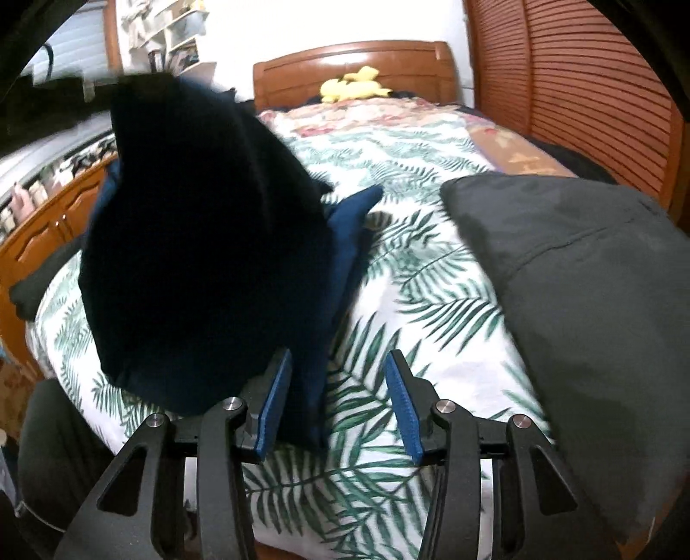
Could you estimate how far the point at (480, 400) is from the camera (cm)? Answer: 12.6 centimetres.
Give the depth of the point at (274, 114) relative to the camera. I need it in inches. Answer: 57.3 inches.
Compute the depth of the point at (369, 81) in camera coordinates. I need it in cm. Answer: 133.1 centimetres.
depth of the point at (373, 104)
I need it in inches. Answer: 49.4 inches.
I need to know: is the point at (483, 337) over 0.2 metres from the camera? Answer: No.
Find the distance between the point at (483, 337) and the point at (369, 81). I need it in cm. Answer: 179.6 centimetres.
